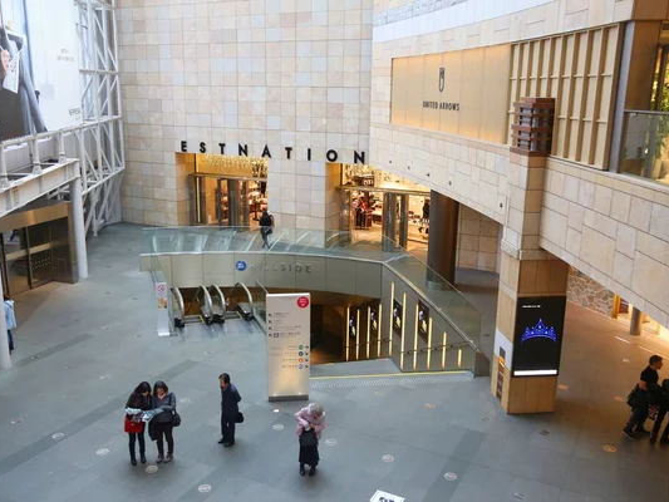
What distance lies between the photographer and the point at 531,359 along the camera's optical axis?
36.9ft

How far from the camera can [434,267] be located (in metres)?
19.1

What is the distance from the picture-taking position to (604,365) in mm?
13598

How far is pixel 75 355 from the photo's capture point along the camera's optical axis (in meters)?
13.5

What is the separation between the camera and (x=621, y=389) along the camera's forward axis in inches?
493

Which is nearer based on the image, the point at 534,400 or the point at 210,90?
the point at 534,400

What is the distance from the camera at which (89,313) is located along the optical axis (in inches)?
635

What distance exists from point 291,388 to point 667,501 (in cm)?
601

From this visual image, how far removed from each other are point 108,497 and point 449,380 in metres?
6.72

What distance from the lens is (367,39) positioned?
2105 cm

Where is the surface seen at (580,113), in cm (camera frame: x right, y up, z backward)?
(360, 201, -941)

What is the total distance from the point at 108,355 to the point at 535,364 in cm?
863

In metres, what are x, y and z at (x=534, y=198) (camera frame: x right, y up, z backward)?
(3.28, 0.86, -10.56)

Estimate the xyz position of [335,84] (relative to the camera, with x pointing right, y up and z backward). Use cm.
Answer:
(4, 572, -2196)

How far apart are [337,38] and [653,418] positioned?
617 inches

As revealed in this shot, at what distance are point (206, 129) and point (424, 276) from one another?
39.3 ft

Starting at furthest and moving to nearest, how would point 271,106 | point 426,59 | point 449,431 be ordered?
point 271,106 → point 426,59 → point 449,431

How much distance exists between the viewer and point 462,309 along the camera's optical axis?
14543mm

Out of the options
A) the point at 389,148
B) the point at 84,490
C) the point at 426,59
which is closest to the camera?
the point at 84,490

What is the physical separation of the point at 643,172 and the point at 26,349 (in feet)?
40.6

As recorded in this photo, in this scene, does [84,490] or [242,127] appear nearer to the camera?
[84,490]

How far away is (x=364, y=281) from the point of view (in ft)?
65.3

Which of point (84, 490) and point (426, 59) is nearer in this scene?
point (84, 490)
